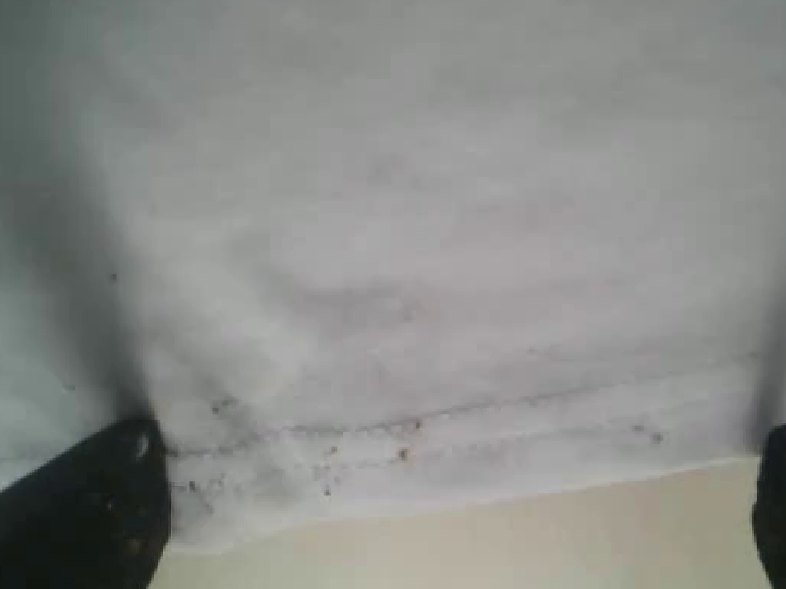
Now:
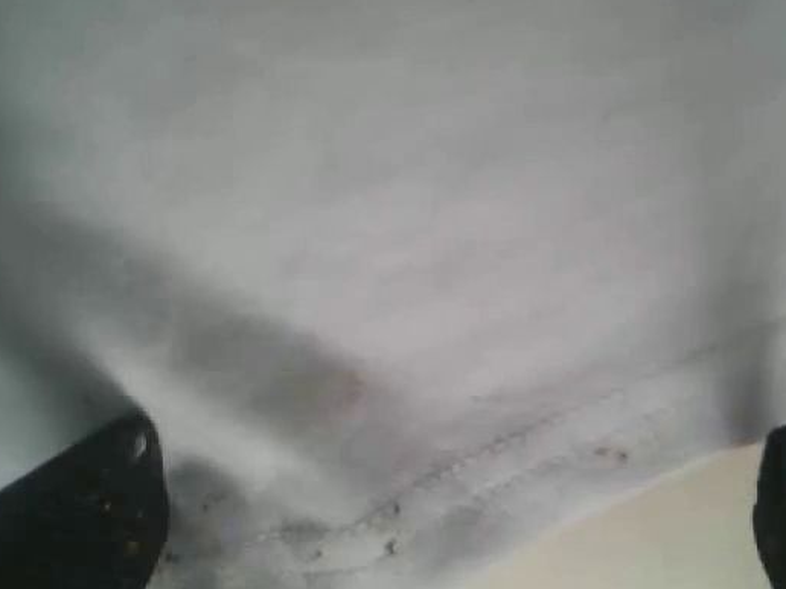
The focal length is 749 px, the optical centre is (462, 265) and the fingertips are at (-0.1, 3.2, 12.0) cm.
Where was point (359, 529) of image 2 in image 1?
[377, 433]
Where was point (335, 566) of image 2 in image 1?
[348, 461]
